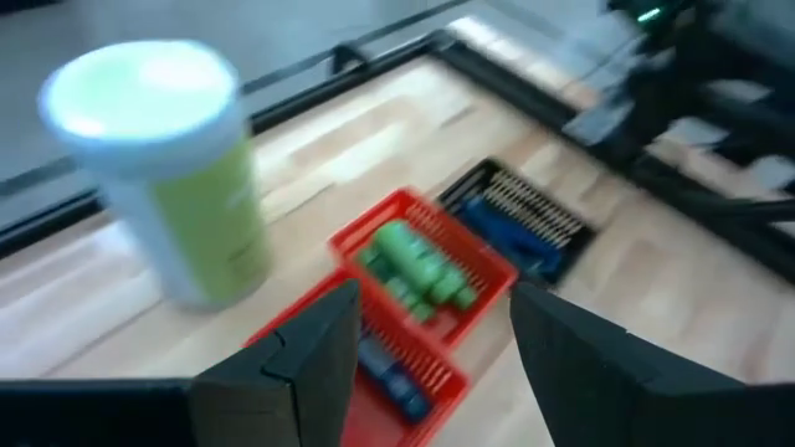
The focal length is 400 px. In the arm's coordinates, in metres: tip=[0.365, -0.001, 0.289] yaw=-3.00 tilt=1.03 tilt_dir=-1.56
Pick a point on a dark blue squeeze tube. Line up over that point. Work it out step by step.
Dark blue squeeze tube: at (381, 366)
Spot straight below the gripper: below the picture
Offset right in the picture ≈ 0.027 m
Offset up in the picture ≈ 0.070 m
Picture right, in the arm's axes = (cos(yaw), sin(yaw)) = (cos(-3.00), sin(-3.00)) = (-0.990, -0.141)
Picture up, in the arm's axes = (-sin(yaw), cos(yaw)) = (0.141, -0.990)
Move = offset right × picture right + offset up × picture up = 0.027 × (-0.990, -0.141) + 0.070 × (0.141, -0.990) = (-0.017, -0.073) m
Target = tip + move = (0.365, -0.001) + (-0.017, -0.073) = (0.348, -0.074) m
Distance to move = √((-0.017)² + (-0.073)²) = 0.075 m
Lined up already (within 0.02 m)? 0.075 ≥ 0.02, so no
